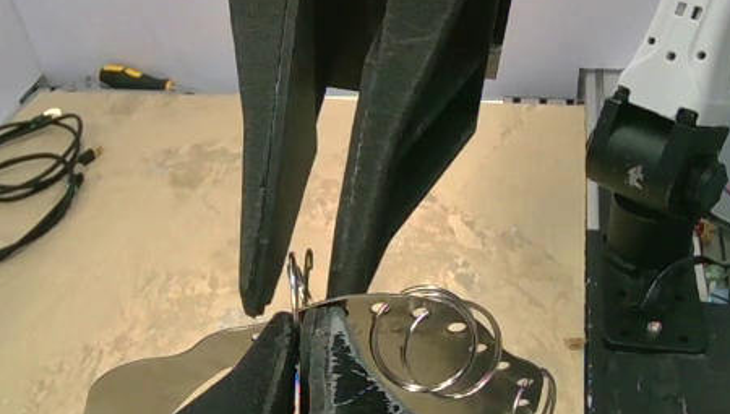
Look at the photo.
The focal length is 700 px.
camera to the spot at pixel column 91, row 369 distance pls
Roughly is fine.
Somewhere near 56 cm.
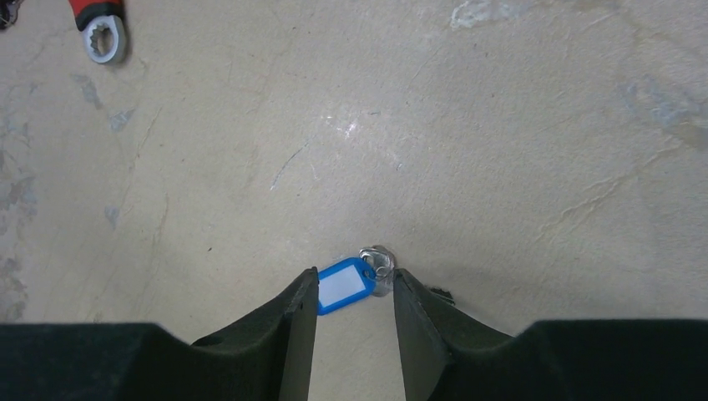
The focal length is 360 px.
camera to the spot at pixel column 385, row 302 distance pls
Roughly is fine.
Somewhere near 19 cm.
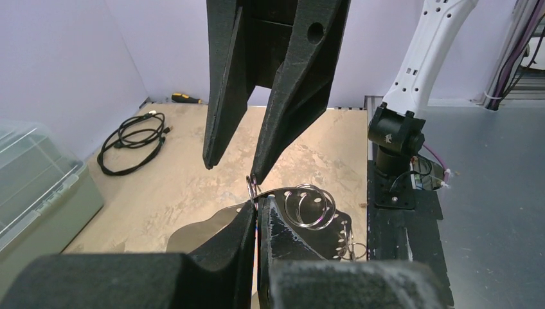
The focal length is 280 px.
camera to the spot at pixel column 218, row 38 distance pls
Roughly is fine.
Somewhere near 14 cm.
